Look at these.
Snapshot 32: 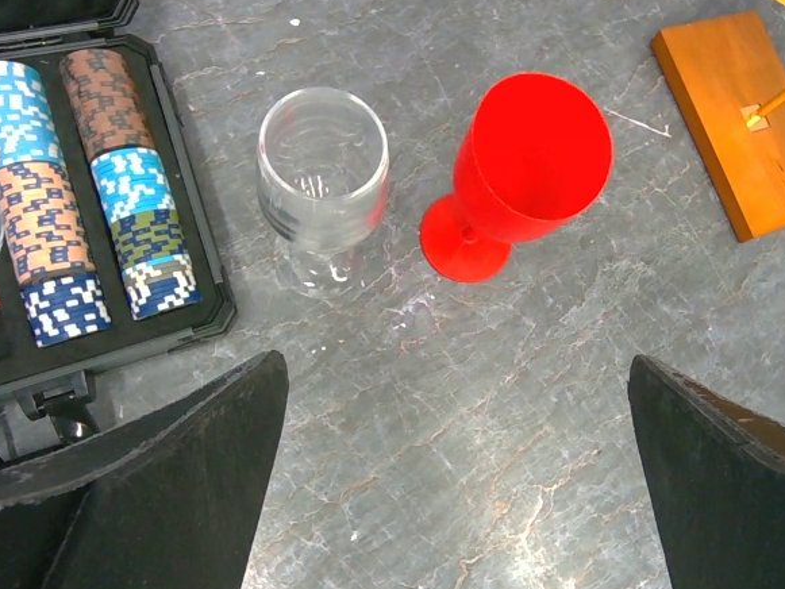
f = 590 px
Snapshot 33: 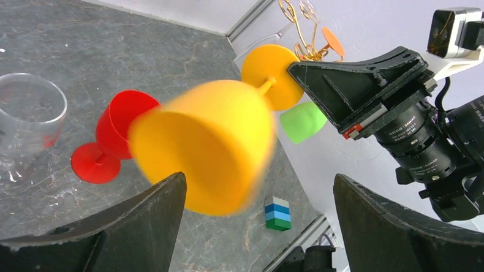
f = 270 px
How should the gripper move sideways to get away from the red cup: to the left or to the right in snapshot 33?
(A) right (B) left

(A)

